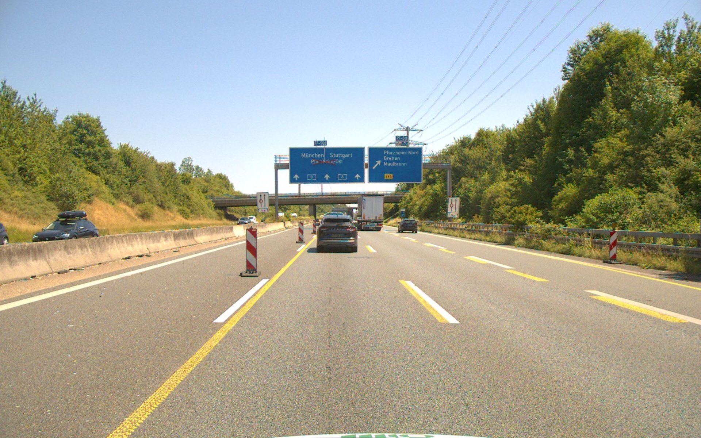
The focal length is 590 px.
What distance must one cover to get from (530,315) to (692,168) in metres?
19.9

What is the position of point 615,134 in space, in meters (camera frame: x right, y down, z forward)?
(15.49, -4.60, 35.20)

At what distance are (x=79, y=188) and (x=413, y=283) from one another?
66871mm

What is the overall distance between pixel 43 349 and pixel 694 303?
10.9 m

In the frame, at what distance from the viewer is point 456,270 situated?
56.9 feet

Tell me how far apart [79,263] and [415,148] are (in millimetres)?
58778

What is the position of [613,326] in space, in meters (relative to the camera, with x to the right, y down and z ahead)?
(3.74, 1.53, 8.58)

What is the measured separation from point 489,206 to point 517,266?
37.9 meters

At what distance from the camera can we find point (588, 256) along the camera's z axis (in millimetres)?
25530

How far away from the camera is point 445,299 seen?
1127cm

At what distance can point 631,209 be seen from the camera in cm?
2649

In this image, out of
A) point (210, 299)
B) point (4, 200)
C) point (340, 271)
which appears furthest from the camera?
point (4, 200)

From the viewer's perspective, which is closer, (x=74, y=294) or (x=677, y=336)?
(x=677, y=336)

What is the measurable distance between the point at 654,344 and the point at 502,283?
22.4ft

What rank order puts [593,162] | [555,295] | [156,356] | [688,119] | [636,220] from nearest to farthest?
[156,356] → [555,295] → [636,220] → [688,119] → [593,162]

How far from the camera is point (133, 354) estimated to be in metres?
6.54

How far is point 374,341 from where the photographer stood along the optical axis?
728 cm

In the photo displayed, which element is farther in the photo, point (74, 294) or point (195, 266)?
point (195, 266)

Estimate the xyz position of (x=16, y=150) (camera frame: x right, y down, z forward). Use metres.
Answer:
(-36.13, -6.63, 62.72)

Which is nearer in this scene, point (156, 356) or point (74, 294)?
point (156, 356)

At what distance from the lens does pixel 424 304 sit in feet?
34.1

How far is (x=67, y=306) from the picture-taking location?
9.79 metres

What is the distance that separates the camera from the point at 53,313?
30.0 feet
